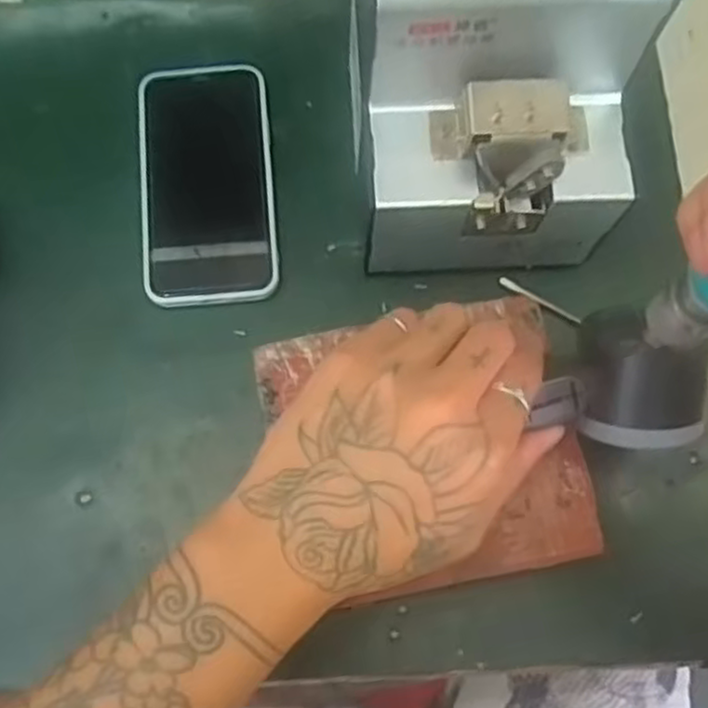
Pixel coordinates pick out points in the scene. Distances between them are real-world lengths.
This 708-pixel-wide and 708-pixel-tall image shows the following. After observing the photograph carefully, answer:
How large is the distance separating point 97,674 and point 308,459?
0.352ft

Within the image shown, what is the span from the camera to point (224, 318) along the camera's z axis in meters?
0.408

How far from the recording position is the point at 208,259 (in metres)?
0.412

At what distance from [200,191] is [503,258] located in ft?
0.573

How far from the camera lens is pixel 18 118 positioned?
1.443 feet

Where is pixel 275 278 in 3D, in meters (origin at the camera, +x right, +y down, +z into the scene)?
(-0.044, -0.042, 0.413)

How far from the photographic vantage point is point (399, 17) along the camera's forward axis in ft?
1.015

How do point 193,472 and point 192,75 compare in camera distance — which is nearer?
point 193,472

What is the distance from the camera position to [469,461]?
270mm

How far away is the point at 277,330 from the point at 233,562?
0.165 meters

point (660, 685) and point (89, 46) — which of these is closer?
point (89, 46)

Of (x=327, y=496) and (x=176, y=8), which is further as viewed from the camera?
(x=176, y=8)

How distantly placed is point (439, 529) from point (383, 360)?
0.222 ft

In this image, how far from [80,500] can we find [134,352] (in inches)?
3.31

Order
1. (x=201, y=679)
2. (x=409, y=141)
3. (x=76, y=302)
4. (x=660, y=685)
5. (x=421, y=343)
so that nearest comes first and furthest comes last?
(x=201, y=679)
(x=421, y=343)
(x=409, y=141)
(x=76, y=302)
(x=660, y=685)

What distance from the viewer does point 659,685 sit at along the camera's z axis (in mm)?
512

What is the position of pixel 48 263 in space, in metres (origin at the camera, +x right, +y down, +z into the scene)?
(-0.172, -0.051, 0.416)

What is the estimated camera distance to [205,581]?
268mm

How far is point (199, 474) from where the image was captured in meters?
0.386

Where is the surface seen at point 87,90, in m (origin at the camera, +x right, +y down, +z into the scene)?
(-0.159, -0.157, 0.447)

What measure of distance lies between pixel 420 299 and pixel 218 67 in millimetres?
188

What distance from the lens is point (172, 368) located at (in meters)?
0.401

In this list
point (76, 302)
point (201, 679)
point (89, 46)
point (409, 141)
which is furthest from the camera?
point (89, 46)
